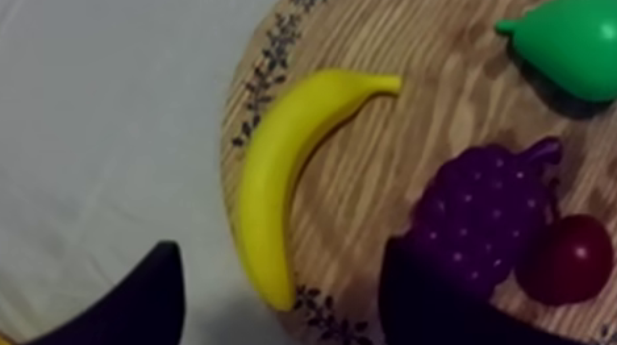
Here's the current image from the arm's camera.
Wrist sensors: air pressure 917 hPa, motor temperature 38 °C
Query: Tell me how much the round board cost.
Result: I can't tell its price from the photo.
Query: I'd like the distance from the camera to the point at (387, 38). Answer in centimeters. A rough figure will do. Say it as you would aloud.
Result: thirty-three centimetres
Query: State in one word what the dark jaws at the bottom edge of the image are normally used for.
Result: Gripping
Query: farther from camera: the point at (34, 117) than the point at (401, 170)?
Result: yes
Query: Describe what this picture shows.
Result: A yellow banana, a purple bunch of grapes, a round red fruit and a green fruit-like object, all looking like toys, lie on a round wooden surface with a dark leafy border, next to a pale cloth, with dark gripper fingers at the bottom.
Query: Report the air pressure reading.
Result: 917 hPa
Query: Figure out whether the banana at (287, 169) or the point at (171, 53) is nearer the camera.
Result: the banana at (287, 169)
